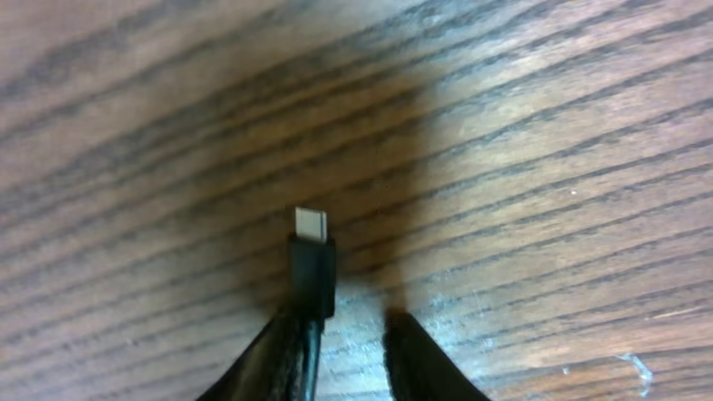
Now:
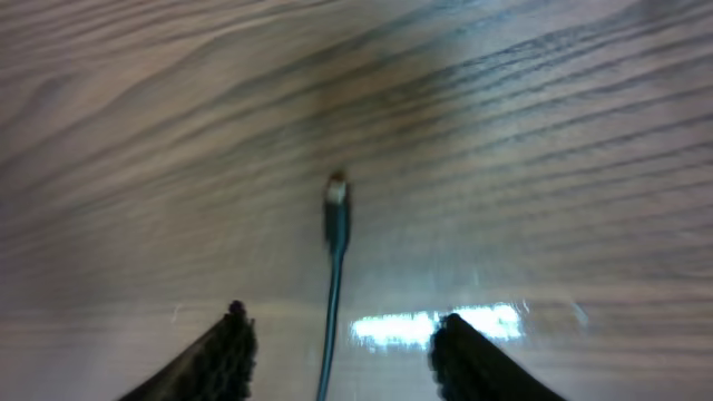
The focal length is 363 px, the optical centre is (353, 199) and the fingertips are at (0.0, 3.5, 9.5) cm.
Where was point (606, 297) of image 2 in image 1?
[674, 341]
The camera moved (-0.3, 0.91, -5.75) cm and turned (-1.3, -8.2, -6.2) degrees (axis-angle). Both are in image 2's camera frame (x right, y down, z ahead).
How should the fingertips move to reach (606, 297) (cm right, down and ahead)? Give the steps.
Same point in image 1: (674, 341)
Lens distortion: small
Corrected for the turn = (674, 341) rotated by (1.3, 8.2, 6.2) degrees = (756, 394)
Shift in x = 756 - 606 = 150 px
Pixels from centre = 756 - 353 = 403 px
Depth = (focal length × move right - pixels from centre × move ahead) / shift = (363 × (-0.3) - 403 × (-5.75)) / 150 = (-108.9 - (-2317.25)) / 150 = 2208.35 / 150 = 14.7 cm
Right of the camera ≈ 10.4 cm
Down from the camera ≈ 4.1 cm
From the fingertips = (right, down, depth) - fingertips = (10.4, 4.1, 14.7) - (0.0, 3.5, 9.5) = (10.4, 0.6, 5.2) cm
Between the fingers? no
